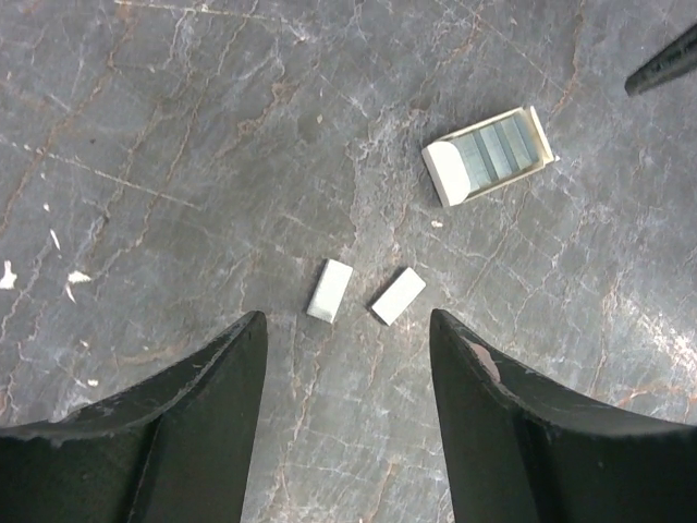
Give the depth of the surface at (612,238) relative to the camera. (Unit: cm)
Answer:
Roughly 25.5 cm.
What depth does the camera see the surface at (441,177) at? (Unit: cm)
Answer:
Roughly 21.5 cm.
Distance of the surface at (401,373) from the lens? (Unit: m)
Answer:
Roughly 0.220 m.
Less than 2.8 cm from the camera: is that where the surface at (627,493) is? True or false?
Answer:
False.
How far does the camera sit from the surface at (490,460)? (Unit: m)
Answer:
Roughly 0.083 m.
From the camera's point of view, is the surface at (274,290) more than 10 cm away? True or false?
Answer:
True.
